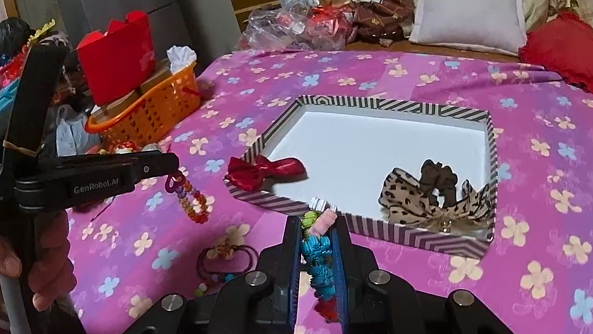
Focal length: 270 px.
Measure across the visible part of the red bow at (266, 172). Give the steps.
Actual size ≈ 10.7 cm
Endpoints: (226, 175), (305, 170)
Apparent size = √((305 − 226)² + (175 − 170)²) = 79 px
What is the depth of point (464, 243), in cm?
21.4
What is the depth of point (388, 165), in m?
0.36
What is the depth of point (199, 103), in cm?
68.2
